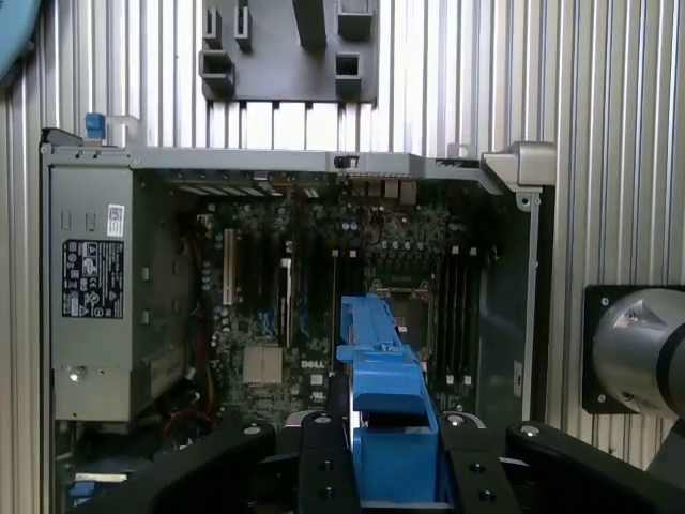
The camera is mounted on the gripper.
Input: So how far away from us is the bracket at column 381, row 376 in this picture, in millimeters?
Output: 124
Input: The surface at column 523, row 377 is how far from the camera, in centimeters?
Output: 36
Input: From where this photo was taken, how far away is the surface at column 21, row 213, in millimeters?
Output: 505
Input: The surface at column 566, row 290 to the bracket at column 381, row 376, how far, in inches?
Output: 19
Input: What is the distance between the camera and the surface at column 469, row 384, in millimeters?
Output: 495
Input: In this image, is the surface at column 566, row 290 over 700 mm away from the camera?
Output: no
